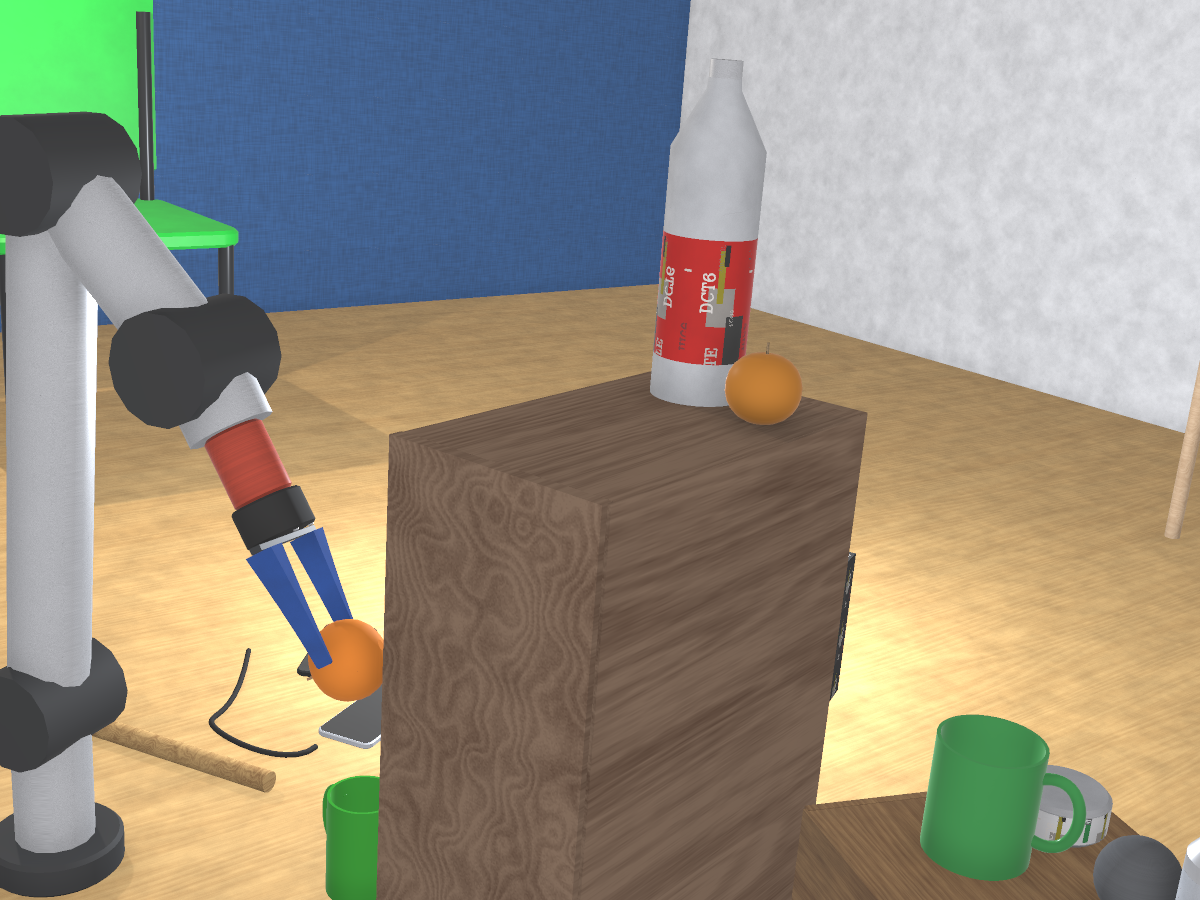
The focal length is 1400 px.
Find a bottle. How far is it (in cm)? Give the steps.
Location: (708, 244)
Edge pixels: (696, 405), (726, 59)
Size in pixels = sqrt((726 - 696)^2 + (405 - 59)^2) = 347 px
Actual size ≈ 31.2 cm
Depth = focal length * actual size / size in pixels = 1400 * 31.2 / 347 = 125.9 cm
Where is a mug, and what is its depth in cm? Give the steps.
Location: (990, 800)
Edge pixels: (994, 880), (1019, 724)
Size in pixels = sqrt((1019 - 994)^2 + (880 - 724)^2) = 158 px
Actual size ≈ 13.0 cm
Depth = focal length * actual size / size in pixels = 1400 * 13.0 / 158 = 115.2 cm
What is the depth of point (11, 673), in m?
1.342
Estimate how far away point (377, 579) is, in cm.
221.6
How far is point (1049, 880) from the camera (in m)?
1.141
